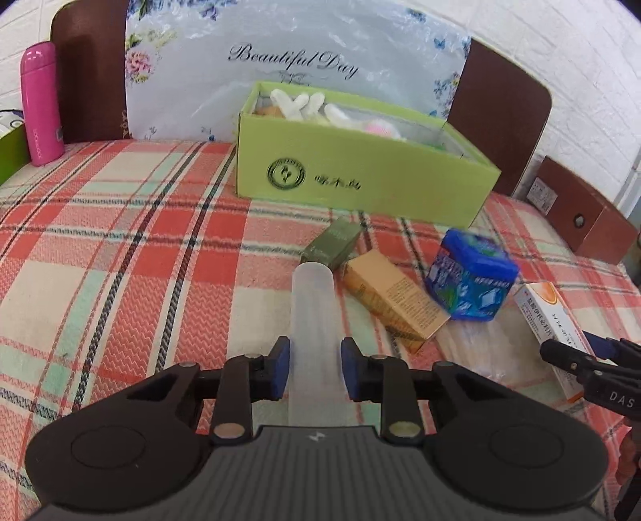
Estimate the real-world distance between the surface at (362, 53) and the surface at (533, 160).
about 40 cm
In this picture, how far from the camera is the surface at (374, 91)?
about 36 cm
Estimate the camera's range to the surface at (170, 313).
about 18 cm
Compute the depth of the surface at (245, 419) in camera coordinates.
about 6 cm
